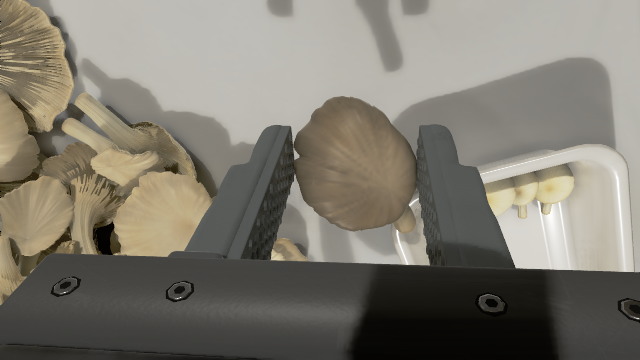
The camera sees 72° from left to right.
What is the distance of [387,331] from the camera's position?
0.213 ft

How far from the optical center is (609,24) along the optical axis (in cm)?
18.2

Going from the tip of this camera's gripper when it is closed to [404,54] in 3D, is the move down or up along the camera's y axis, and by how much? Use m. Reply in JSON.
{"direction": "up", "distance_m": 0.045}

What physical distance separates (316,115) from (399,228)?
5.5 centimetres

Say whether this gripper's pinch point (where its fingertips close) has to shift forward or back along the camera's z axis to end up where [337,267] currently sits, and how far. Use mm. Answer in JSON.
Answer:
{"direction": "back", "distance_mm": 86}

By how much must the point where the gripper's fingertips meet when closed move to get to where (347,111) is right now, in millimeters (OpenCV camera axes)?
(-4, -12, -15)

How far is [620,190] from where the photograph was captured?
18.4 centimetres

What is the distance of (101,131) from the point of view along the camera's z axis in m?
0.24

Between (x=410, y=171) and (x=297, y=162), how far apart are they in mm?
40

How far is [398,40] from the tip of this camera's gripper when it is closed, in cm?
6.3

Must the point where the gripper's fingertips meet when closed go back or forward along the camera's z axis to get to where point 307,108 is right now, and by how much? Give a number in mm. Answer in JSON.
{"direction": "forward", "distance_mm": 53}

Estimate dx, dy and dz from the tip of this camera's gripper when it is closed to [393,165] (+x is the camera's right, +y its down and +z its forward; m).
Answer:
(0.012, 0.006, -0.013)

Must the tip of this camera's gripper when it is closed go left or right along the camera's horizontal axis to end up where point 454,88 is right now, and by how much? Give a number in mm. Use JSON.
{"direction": "right", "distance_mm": 49}

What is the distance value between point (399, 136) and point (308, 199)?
38mm

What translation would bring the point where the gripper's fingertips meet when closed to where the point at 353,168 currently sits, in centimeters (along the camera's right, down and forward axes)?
(-0.1, 0.8, -1.4)

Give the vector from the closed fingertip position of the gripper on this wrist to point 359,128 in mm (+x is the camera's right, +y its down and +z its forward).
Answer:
(0, -6, -16)

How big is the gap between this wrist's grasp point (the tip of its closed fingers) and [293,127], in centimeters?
6.7

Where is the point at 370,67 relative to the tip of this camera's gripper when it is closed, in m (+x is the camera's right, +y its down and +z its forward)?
(0.010, -0.040, 0.039)

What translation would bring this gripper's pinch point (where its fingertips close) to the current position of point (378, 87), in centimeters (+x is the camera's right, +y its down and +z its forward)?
(1.5, -3.2, 4.4)

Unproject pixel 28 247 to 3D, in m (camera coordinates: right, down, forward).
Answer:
(-0.149, 0.035, 0.226)
